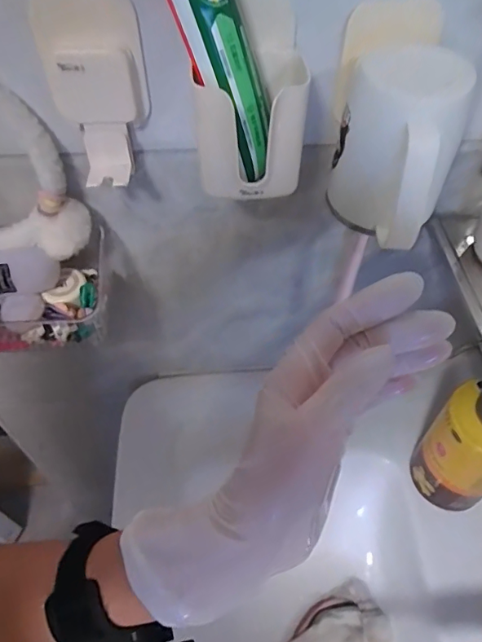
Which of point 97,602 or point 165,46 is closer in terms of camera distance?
point 97,602

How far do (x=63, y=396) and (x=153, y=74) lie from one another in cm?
49.7

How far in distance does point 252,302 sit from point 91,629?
0.364 meters

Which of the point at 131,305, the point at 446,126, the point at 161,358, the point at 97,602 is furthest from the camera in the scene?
the point at 161,358

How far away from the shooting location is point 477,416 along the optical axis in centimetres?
46.2

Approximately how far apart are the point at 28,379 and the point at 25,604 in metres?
0.421

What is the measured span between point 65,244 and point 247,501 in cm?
29.1

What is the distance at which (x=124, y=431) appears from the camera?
616mm

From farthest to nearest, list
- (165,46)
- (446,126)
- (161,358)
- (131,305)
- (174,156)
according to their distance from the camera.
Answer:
(161,358) → (131,305) → (174,156) → (165,46) → (446,126)

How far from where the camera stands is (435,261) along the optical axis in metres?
0.524

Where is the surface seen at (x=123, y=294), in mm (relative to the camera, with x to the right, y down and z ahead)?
(-131, -30, 546)

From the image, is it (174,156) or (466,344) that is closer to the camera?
(174,156)

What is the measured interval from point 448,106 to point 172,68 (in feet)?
0.645

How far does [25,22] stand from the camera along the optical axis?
13.00 inches

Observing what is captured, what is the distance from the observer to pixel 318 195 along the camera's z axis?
453 millimetres

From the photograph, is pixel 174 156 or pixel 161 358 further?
pixel 161 358

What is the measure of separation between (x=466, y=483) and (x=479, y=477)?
2.1cm

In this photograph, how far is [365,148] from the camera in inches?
12.58

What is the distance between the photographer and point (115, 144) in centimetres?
37.5

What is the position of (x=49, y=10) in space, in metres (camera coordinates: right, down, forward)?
(-0.126, -0.204, 0.319)

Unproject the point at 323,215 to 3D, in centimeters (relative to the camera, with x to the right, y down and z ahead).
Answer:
(8.1, -10.4, 47.0)

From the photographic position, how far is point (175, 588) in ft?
0.742

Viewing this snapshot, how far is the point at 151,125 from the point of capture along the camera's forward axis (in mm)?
385
